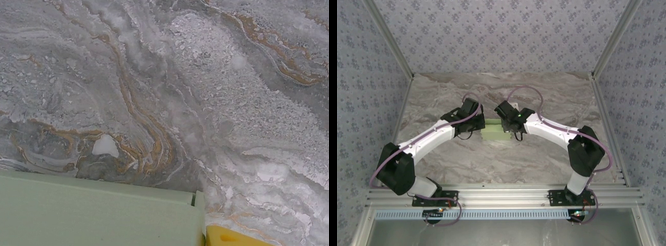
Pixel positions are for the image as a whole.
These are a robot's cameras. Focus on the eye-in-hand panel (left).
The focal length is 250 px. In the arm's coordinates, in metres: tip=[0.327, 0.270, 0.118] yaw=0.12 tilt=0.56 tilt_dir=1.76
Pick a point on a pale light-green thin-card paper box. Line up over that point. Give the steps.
Pale light-green thin-card paper box: at (96, 221)
Spot straight below the gripper: (199, 207)
Offset right in the picture ≈ -0.032 m
Offset up in the picture ≈ 0.010 m (as if seen from straight overhead; perspective puts the point's pixel below the landing spot)
Picture right, in the arm's axes = (cos(yaw), sin(yaw)) = (cos(0.12), sin(0.12)) = (0.993, 0.120)
Picture up, in the arm's axes = (-sin(yaw), cos(yaw)) = (-0.120, 0.993)
Move = offset right × picture right + offset up × picture up = -0.032 × (0.993, 0.120) + 0.010 × (-0.120, 0.993) = (-0.033, 0.006) m
New position = tip + move = (0.327, 0.270) + (-0.033, 0.006) = (0.294, 0.276) m
Length of the move = √((-0.033)² + 0.006²) = 0.034 m
Already lined up (within 0.02 m)? 0.034 ≥ 0.02, so no
